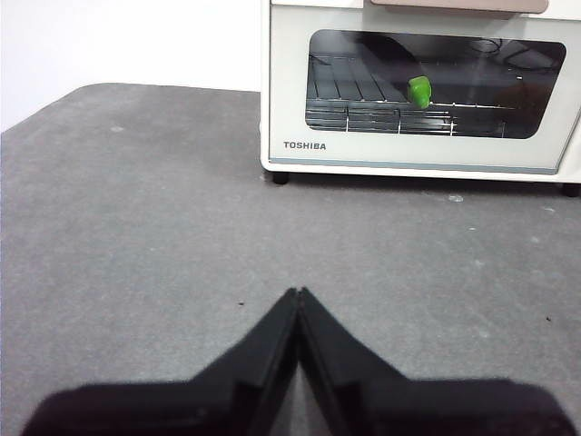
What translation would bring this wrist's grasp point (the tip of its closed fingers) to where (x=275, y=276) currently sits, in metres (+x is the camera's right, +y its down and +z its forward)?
(-0.018, 0.015, 0.196)

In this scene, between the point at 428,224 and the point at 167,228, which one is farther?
the point at 428,224

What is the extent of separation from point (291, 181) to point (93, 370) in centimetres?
27.1

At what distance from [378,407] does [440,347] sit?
24.0 centimetres

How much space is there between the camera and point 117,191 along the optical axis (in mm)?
417

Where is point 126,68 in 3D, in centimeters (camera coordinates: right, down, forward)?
(-29.9, -26.3, 72.6)

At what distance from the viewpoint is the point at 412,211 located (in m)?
0.411

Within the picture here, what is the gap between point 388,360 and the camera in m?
0.259

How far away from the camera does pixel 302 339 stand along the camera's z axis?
0.108m

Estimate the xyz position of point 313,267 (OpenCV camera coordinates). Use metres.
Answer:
(0.013, 0.039, 0.330)

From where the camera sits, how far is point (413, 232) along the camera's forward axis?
0.380m

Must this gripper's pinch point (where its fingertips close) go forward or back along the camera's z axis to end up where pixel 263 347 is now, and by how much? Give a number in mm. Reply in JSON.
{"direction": "back", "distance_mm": 32}

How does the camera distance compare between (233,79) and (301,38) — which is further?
(233,79)

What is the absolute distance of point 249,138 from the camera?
21.65 inches

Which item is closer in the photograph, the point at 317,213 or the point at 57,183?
the point at 317,213

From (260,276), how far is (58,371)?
5.57 inches

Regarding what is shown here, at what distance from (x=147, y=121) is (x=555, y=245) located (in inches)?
20.42

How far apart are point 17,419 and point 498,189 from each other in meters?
0.463

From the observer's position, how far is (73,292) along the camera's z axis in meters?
0.295

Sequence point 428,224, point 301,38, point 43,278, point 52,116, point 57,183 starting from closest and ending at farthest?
1. point 43,278
2. point 301,38
3. point 428,224
4. point 57,183
5. point 52,116

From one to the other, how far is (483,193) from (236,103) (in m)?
0.411

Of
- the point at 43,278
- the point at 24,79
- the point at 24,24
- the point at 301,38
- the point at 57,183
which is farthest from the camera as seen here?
the point at 24,79

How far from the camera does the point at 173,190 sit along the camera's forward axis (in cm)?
42.4

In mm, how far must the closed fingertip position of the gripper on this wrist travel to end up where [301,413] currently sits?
133

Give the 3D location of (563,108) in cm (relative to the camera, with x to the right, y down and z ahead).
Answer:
(24.6, -10.2, 38.3)

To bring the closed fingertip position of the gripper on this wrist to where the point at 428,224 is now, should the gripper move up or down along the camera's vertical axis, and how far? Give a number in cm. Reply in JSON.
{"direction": "up", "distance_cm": 2.4}

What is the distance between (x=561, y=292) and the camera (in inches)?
12.58
